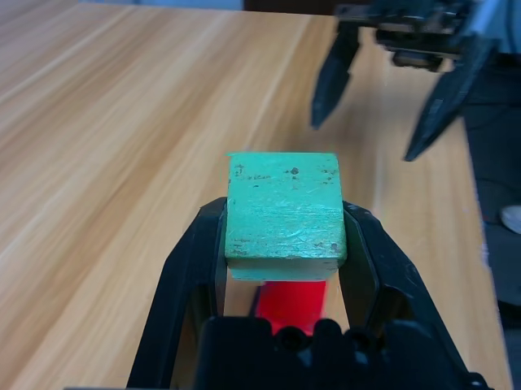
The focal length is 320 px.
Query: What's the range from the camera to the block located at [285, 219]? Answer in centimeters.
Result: That's 10.6 centimeters.
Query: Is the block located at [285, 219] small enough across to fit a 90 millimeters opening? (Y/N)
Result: Y
